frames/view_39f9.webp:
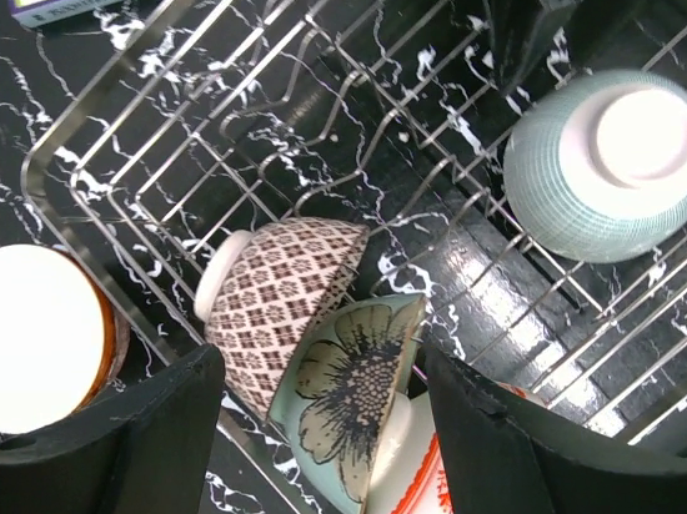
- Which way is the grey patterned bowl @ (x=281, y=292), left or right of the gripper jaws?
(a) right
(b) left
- (b) left
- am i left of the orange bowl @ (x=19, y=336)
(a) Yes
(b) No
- (b) No
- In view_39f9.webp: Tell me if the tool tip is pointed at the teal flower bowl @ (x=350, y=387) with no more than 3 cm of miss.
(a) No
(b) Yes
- (a) No
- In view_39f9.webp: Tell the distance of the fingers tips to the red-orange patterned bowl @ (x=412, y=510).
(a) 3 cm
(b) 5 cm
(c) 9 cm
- (c) 9 cm
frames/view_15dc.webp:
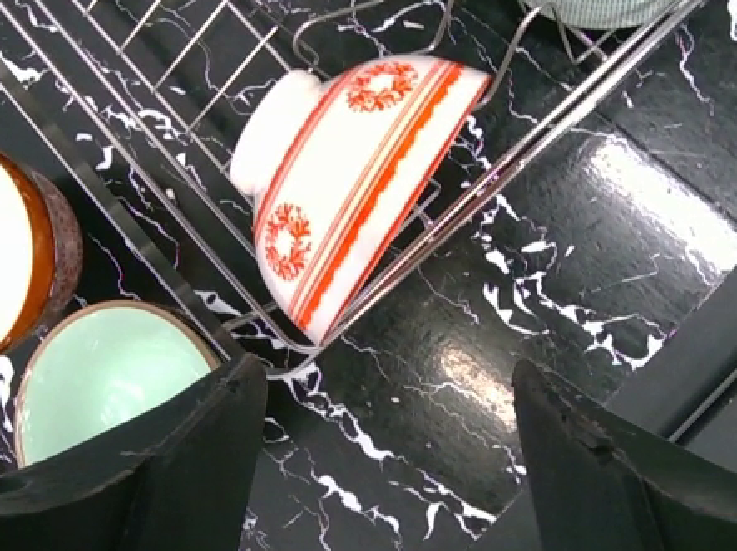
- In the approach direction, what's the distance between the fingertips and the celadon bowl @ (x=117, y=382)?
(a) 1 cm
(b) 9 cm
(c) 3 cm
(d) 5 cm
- (b) 9 cm
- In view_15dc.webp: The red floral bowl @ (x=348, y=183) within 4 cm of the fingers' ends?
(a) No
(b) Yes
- (a) No
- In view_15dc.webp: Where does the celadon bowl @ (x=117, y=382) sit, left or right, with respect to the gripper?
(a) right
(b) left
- (b) left
